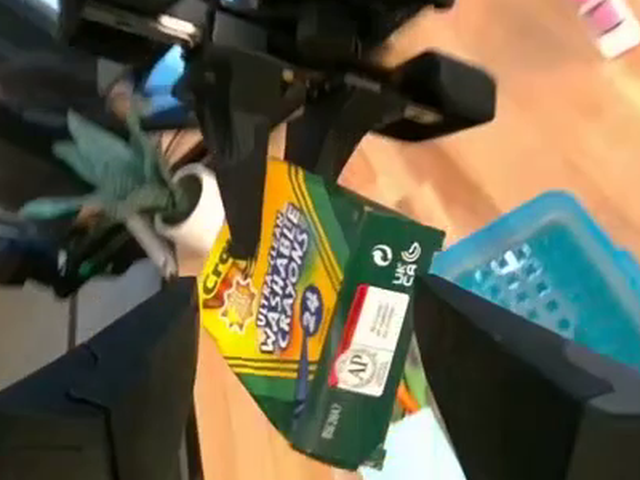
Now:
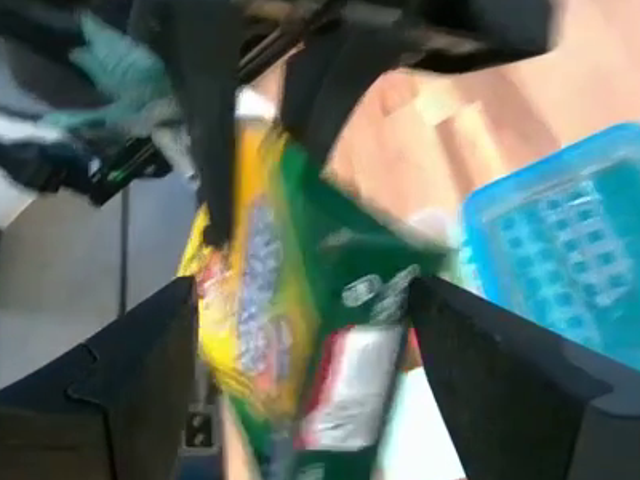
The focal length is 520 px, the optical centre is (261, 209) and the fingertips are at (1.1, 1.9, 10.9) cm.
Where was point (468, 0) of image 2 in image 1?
[435, 79]
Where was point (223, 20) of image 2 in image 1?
[271, 72]
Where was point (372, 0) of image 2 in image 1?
[363, 74]
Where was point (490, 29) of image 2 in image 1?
[450, 102]
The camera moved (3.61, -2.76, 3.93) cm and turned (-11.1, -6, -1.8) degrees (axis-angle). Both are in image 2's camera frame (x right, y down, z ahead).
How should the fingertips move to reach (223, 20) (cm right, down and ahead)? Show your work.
In image 1: (271, 72)
Lens distortion: small
With the camera's turn undone = (271, 72) rotated by (11.1, 6, 1.8) degrees = (335, -43)
Shift in x = 335 - 223 = 112 px
Pixels from centre = 335 - 261 = 74 px
Depth = (focal length * move right - pixels from centre * move ahead) / shift = (520 * 3.61 - 74 * 3.93) / 112 = (1877.2 - 290.82) / 112 = 1586.38 / 112 = 14.2 cm
Right of the camera = (x - centre x) * depth / focal length = (223 - 261) * 14.2 / 520 = -1.0 cm
Down from the camera = (y - centre y) * depth / focal length = (20 - 209) * 14.2 / 520 = -5.2 cm
Offset = (right, down, depth) - fingertips = (-1.0, -5.2, 14.2) - (1.1, 1.9, 10.9) = (-2.1, -7.1, 3.3) cm
Between the fingers? no
